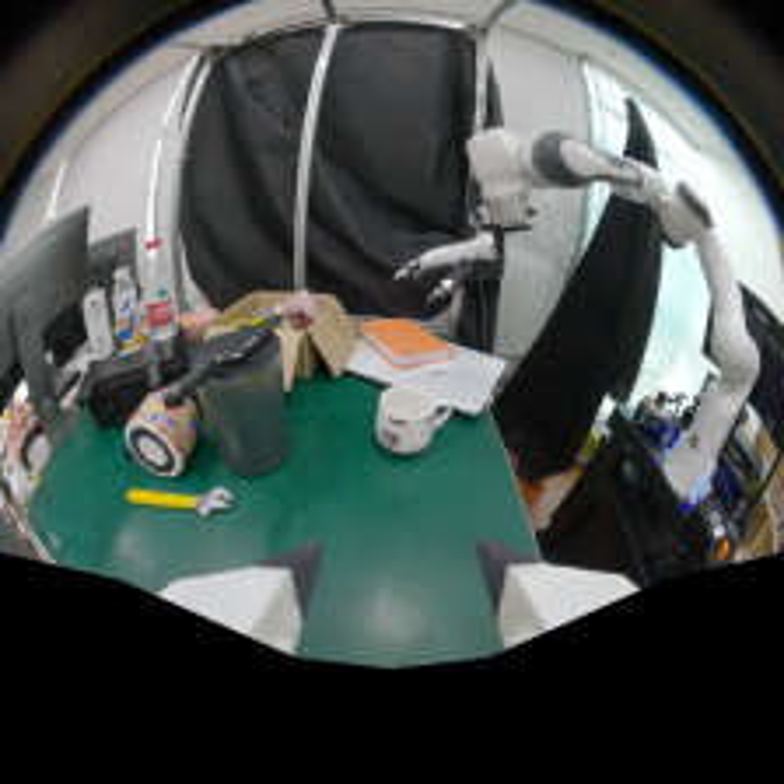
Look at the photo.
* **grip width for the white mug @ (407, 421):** 10.4 cm.
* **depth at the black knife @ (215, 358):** 31.0 cm.
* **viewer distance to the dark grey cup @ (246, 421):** 35.9 cm.
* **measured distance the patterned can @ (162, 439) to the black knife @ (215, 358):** 15.8 cm.
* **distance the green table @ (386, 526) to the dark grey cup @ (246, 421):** 22.7 cm.
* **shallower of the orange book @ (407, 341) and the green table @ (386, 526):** The green table.
